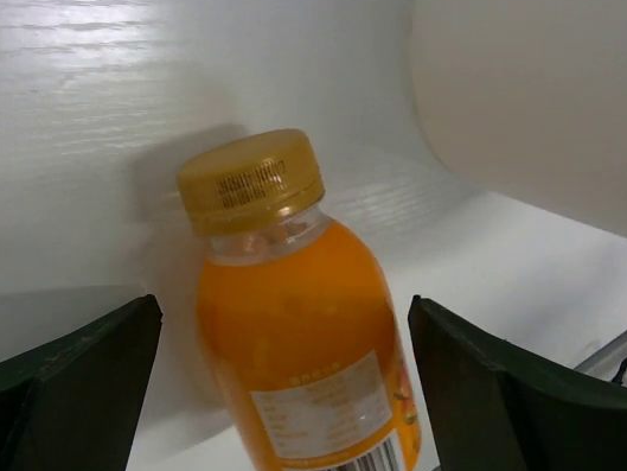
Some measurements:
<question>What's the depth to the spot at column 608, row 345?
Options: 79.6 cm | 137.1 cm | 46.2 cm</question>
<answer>46.2 cm</answer>
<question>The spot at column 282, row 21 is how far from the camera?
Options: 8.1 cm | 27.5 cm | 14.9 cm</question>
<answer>14.9 cm</answer>
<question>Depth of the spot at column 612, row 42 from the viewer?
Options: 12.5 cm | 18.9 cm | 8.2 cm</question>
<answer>12.5 cm</answer>
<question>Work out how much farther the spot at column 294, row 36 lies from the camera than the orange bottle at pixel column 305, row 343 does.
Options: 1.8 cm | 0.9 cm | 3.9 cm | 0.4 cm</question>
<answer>3.9 cm</answer>
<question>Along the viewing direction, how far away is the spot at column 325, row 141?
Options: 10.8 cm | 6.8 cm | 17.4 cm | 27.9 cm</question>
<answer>17.4 cm</answer>
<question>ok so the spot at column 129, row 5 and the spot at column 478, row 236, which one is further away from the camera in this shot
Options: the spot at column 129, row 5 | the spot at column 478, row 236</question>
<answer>the spot at column 478, row 236</answer>
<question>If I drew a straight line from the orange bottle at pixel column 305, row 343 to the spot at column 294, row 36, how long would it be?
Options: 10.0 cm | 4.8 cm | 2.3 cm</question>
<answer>10.0 cm</answer>
